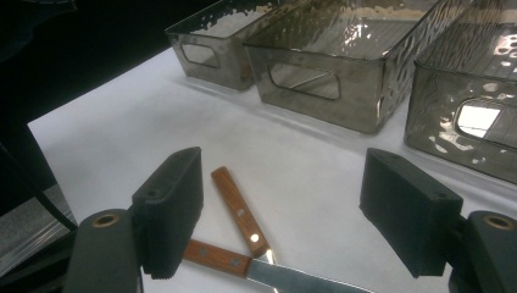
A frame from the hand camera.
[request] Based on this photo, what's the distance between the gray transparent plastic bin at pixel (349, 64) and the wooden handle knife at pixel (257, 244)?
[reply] approx. 15.4 cm
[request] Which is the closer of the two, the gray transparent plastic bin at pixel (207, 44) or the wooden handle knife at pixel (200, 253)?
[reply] the wooden handle knife
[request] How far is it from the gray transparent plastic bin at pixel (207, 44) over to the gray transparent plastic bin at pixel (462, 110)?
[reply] approx. 28.2 cm
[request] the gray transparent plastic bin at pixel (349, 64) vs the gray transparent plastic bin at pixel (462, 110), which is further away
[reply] the gray transparent plastic bin at pixel (349, 64)
